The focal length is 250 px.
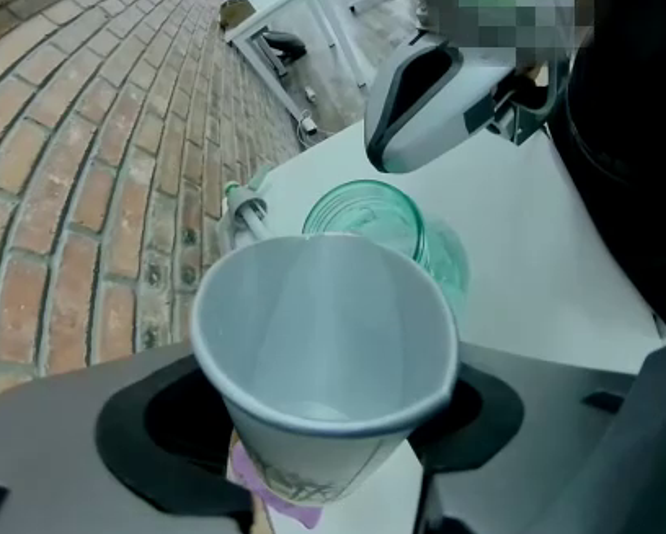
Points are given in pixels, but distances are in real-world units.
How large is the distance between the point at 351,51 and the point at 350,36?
79.9 centimetres

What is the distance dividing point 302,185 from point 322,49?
2.090 metres

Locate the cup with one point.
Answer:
[320,340]

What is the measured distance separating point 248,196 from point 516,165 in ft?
1.427

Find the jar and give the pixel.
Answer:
[374,222]

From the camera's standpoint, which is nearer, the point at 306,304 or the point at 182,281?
the point at 306,304

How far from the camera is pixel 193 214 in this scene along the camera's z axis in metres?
0.420

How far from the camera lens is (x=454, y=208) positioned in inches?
12.73

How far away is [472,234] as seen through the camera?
30.9cm

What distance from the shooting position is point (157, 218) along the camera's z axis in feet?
1.115

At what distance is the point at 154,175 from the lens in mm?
349

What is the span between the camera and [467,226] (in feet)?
1.026

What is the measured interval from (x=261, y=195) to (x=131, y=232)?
25.1 centimetres

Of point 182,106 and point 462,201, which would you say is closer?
point 462,201

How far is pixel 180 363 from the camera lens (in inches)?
2.95

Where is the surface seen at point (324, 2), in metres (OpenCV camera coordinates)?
(-0.015, -1.320, 0.804)

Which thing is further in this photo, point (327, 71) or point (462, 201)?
point (327, 71)

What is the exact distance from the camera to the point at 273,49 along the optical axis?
63.78 inches

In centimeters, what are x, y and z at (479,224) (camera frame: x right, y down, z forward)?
(19.8, -5.1, 30.7)
